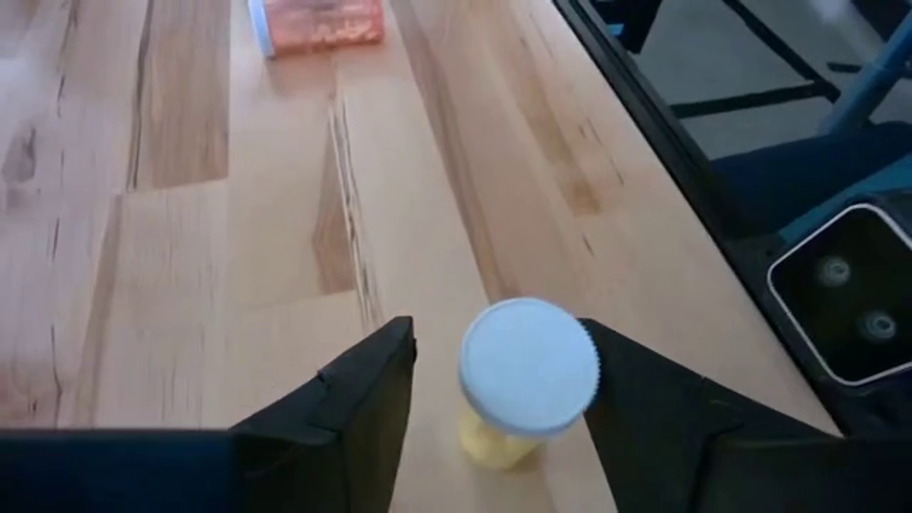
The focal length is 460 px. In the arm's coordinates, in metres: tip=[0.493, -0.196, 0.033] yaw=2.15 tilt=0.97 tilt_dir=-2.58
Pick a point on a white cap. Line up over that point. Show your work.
White cap: at (527, 366)
Going straight down, the gripper lands at: (501, 340)
Gap right in the picture ~ 0.002 m
Gap up in the picture ~ -0.016 m
Picture right, in the arm's axes = (cos(yaw), sin(yaw)) = (cos(2.15), sin(2.15)) = (-0.547, 0.837)
Picture up, in the arm's axes = (-sin(yaw), cos(yaw)) = (-0.837, -0.547)
Move = gap right * picture right + gap up * picture up = 0.002 * (-0.547, 0.837) + (-0.016) * (-0.837, -0.547) = (0.012, 0.010) m
New position = tip + move = (0.493, -0.196) + (0.012, 0.010) = (0.505, -0.186) m
Length of the move = sqrt(0.012**2 + 0.010**2) = 0.016 m
Lined up before moving (within 0.02 m)? 0.016 < 0.02, so yes
